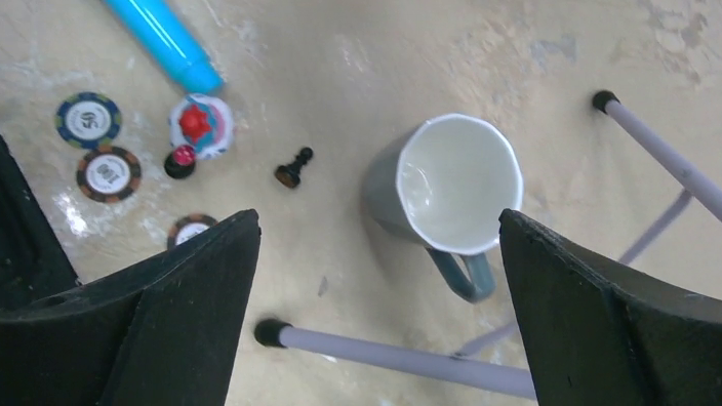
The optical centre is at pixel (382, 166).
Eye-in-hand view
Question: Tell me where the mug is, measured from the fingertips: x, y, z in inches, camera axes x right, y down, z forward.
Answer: (1.8, -0.5, 6.7)

